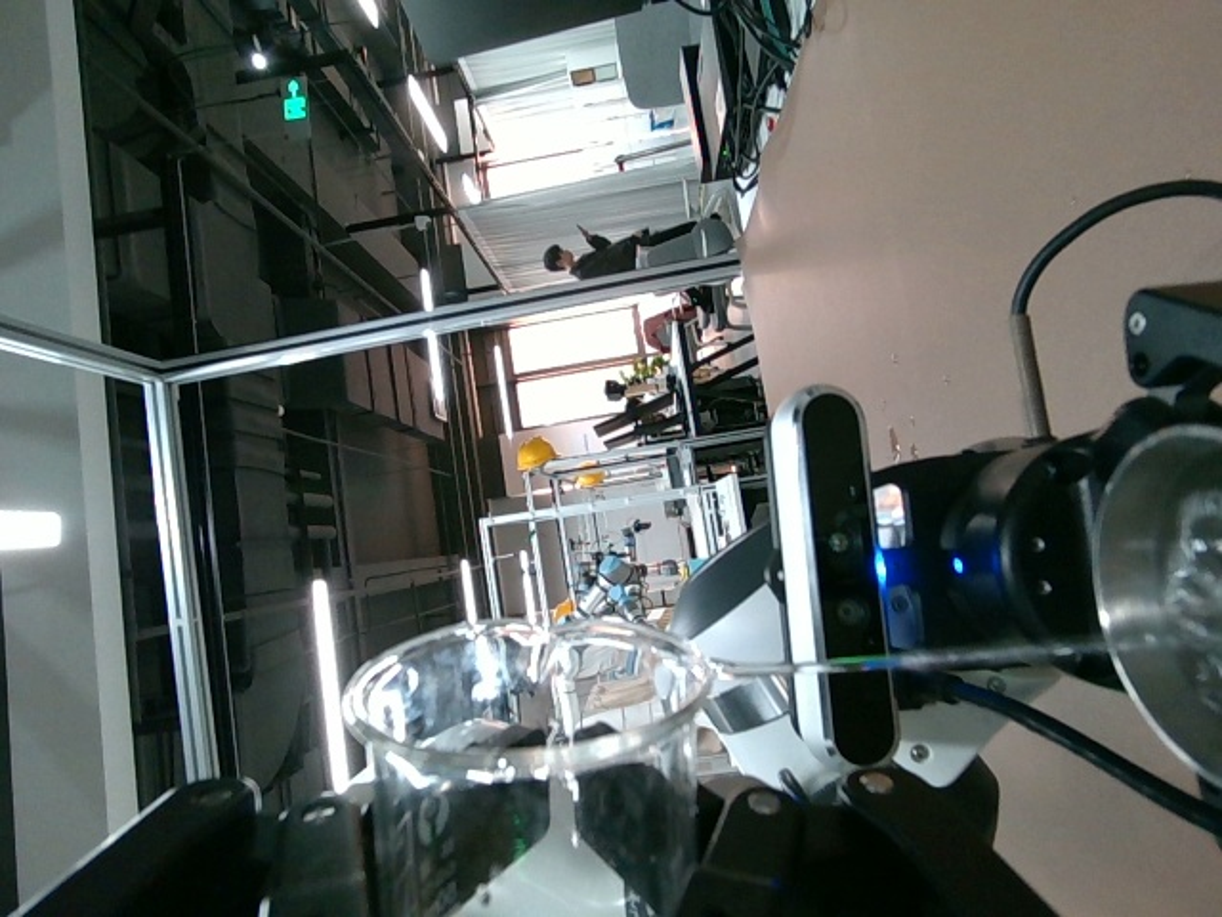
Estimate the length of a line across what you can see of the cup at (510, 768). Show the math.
Physical size ≈ 4.5 cm
Edge pixels: (375, 768), (695, 768)
Size in the image = 695 - 375 = 320 px
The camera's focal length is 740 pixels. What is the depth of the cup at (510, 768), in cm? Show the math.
Depth = focal length × physical size / size in the image = 740 × 4.5 / 320 = 10.4 cm
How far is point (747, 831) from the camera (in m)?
0.105
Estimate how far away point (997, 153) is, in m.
0.429
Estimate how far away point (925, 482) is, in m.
0.198
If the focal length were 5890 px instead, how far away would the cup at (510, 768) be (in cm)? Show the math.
Depth = focal length × physical size / size in the image = 5890 × 4.5 / 320 = 82.8 cm
